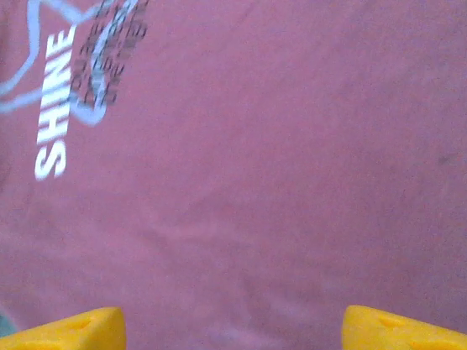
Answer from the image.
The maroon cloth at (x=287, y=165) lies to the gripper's right.
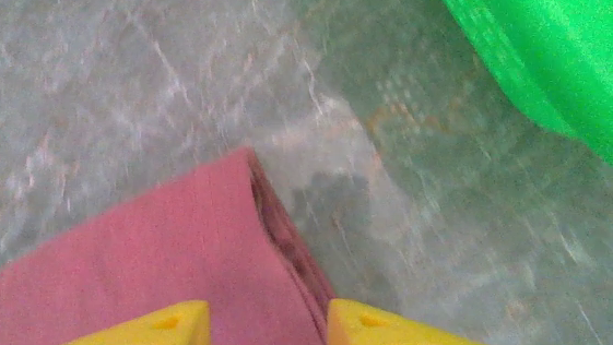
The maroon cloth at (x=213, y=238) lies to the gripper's left.
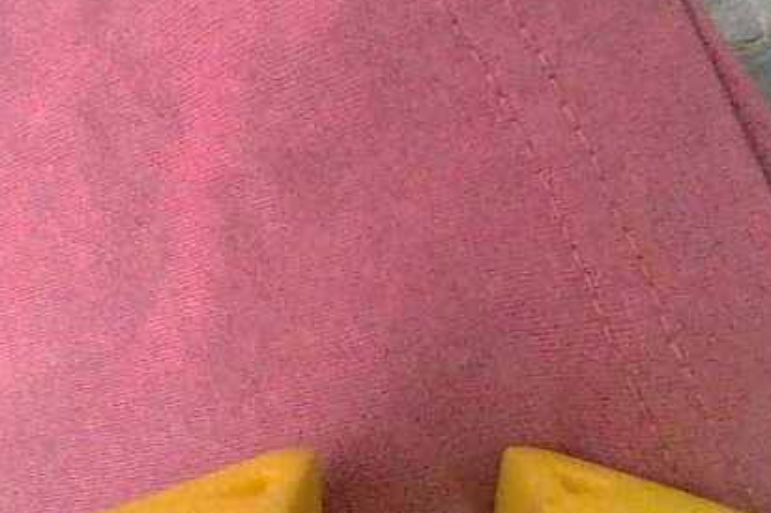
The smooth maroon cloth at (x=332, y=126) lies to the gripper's left.
